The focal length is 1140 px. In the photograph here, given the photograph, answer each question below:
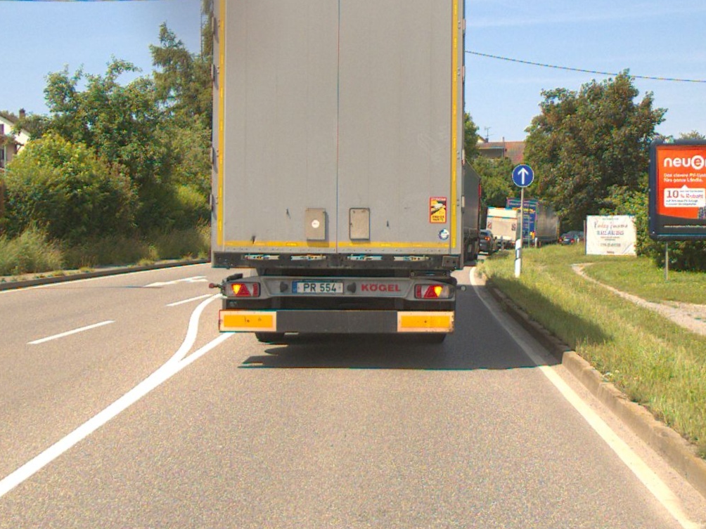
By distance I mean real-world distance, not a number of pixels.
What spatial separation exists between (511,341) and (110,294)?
10.1 metres

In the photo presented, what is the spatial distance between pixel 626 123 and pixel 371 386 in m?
47.4

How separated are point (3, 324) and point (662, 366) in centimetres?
965

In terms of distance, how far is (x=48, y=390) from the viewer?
10228 mm

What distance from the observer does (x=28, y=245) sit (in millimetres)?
27284

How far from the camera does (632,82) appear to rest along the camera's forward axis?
55793mm

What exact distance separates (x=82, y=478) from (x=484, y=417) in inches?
129

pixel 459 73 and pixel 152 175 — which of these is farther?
pixel 152 175

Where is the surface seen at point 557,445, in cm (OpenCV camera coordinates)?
(139, 117, 771)

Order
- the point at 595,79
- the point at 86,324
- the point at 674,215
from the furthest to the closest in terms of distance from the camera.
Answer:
the point at 595,79, the point at 674,215, the point at 86,324

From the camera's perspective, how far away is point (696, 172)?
108ft

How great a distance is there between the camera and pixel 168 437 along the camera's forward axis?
26.3 feet

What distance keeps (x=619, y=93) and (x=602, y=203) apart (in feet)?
17.4

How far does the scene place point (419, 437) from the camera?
7941mm

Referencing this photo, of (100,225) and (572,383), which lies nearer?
(572,383)

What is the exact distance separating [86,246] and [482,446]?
25.6 meters

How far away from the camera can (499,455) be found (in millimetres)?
7406

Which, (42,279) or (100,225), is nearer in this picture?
(42,279)

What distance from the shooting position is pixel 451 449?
24.9 feet

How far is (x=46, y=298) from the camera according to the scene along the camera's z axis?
2091 cm

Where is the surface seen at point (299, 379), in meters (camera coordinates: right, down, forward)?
(-0.51, 1.04, 10.86)

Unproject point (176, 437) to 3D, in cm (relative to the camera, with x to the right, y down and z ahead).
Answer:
(-123, 115, 804)

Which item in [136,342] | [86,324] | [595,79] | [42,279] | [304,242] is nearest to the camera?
[304,242]
